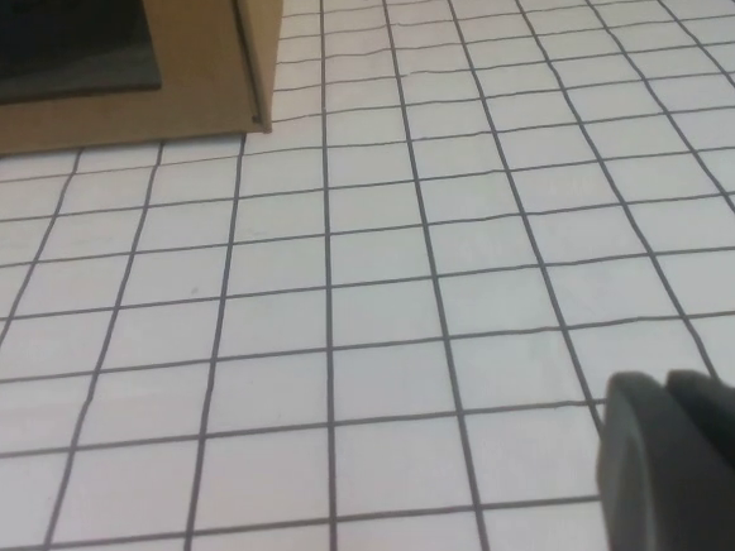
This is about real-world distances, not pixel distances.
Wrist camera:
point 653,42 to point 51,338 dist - 0.428m
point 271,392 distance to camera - 0.306m
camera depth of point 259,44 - 0.451m
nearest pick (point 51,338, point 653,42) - point 51,338
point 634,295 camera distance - 0.338m
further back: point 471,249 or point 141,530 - point 471,249
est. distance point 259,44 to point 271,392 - 0.234m
